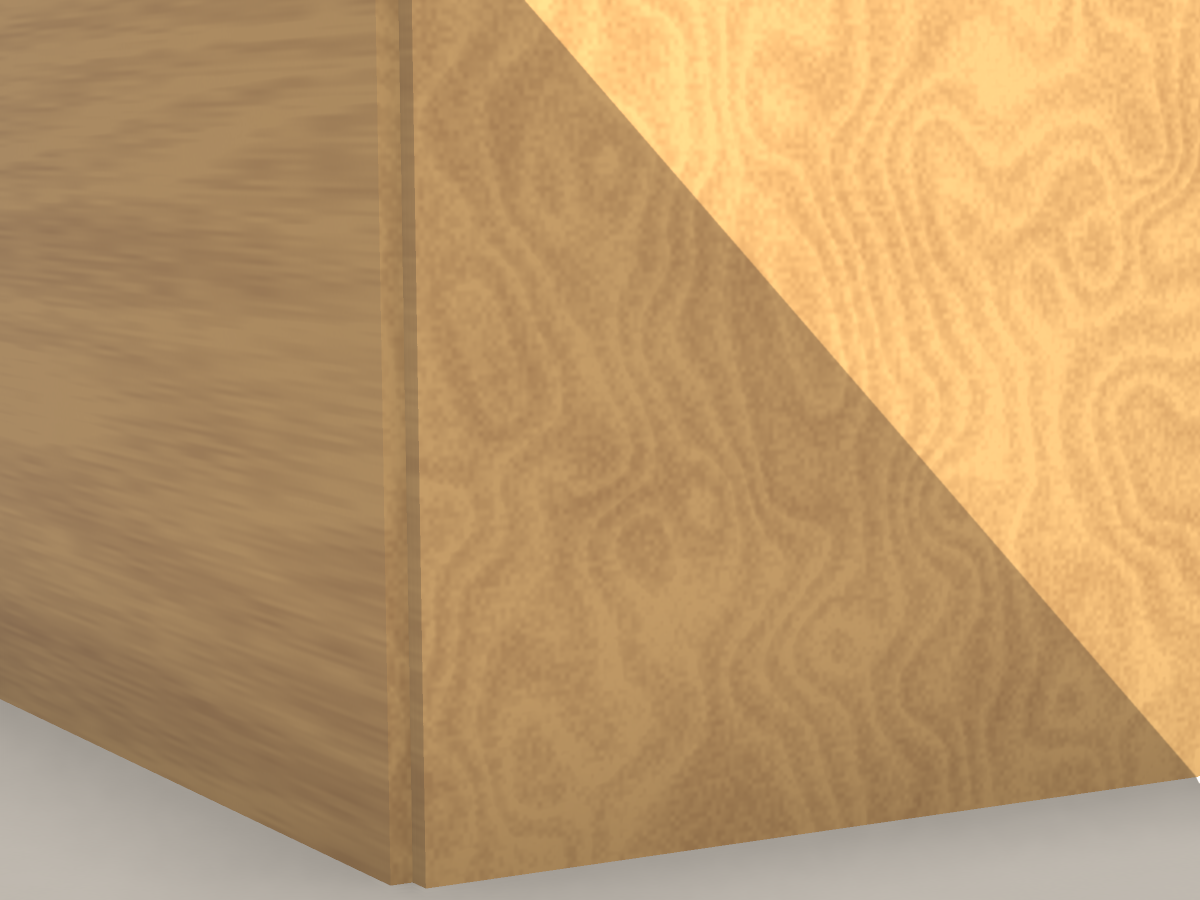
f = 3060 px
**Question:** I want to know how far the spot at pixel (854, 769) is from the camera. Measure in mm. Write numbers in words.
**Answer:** Four hundred sixty-seven millimetres

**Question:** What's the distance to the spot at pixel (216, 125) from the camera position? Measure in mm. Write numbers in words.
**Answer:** Four hundred seventy-two millimetres

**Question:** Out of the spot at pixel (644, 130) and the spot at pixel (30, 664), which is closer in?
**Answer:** The spot at pixel (644, 130)

